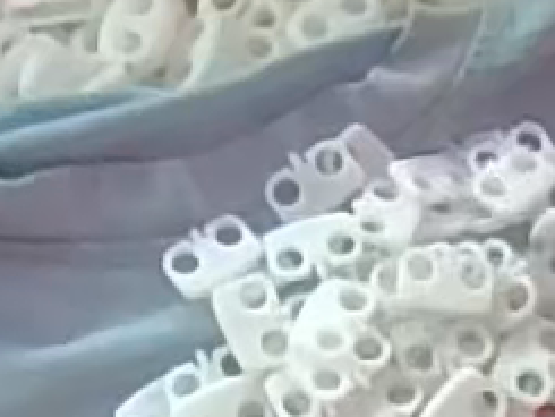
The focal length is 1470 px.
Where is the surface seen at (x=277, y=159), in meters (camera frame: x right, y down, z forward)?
(0.000, -0.010, 0.289)

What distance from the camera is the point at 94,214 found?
0.28 m

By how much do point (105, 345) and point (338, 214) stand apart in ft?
0.17

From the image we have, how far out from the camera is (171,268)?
0.923 ft

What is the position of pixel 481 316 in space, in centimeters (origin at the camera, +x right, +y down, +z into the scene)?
(3.8, 2.0, 27.8)

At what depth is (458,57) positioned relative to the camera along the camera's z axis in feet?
0.98

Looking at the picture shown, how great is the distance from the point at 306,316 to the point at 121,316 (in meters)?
0.04

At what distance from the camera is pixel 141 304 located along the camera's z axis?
11.04 inches

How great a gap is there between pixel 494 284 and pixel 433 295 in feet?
0.04

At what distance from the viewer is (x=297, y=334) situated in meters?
0.27

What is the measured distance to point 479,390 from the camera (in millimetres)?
273

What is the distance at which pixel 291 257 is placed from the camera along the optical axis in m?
0.28

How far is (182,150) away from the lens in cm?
28.5

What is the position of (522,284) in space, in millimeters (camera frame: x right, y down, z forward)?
(46, 14, 280)

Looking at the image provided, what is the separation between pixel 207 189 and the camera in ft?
0.94

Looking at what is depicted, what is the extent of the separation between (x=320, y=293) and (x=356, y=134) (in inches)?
1.32
